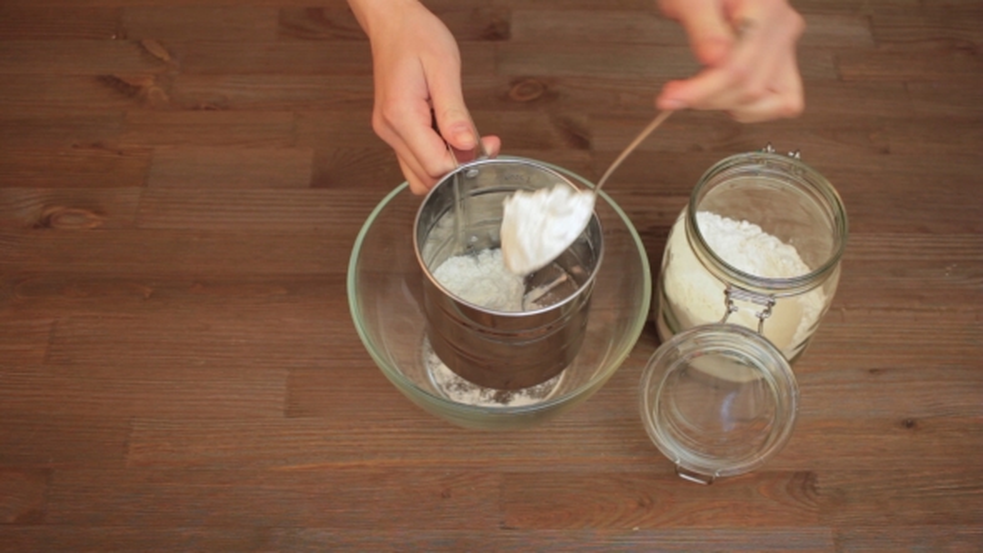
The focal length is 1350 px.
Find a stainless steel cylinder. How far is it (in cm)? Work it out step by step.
Location: (490, 328)
Edges: (470, 164), (528, 385)
Apparent span = √((528 − 470)² + (385 − 164)²) = 228 px
True span ≈ 14.4 cm
Depth = focal length × true span ÷ apparent span = 1350 × 14.4 ÷ 228 = 85.3 cm
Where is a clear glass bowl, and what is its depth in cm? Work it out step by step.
Location: (405, 317)
Edges: (349, 303), (642, 327)
Apparent span = √((642 − 349)² + (327 − 303)²) = 294 px
True span ≈ 19.5 cm
Depth = focal length × true span ÷ apparent span = 1350 × 19.5 ÷ 294 = 89.5 cm
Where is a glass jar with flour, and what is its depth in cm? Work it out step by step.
Location: (740, 310)
Edges: (693, 480), (780, 157)
Apparent span = √((780 − 693)² + (480 − 157)²) = 335 px
True span ≈ 21.8 cm
Depth = focal length × true span ÷ apparent span = 1350 × 21.8 ÷ 335 = 87.9 cm
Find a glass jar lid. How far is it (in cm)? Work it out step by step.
Location: (718, 400)
Edges: (642, 413), (797, 388)
Apparent span = √((797 − 642)² + (413 − 388)²) = 157 px
True span ≈ 10.2 cm
Depth = focal length × true span ÷ apparent span = 1350 × 10.2 ÷ 157 = 87.7 cm
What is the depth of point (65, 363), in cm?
92.8
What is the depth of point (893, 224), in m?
0.99
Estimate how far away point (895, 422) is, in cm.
91.0
